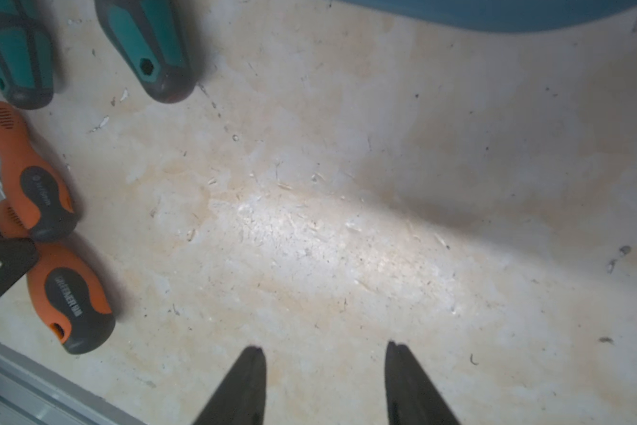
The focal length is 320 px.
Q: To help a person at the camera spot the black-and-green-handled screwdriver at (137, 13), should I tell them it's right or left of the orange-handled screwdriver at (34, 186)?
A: right
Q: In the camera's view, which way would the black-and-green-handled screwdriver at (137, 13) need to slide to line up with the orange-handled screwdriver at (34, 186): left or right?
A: left
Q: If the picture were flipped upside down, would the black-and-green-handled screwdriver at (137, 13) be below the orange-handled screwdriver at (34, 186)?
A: yes
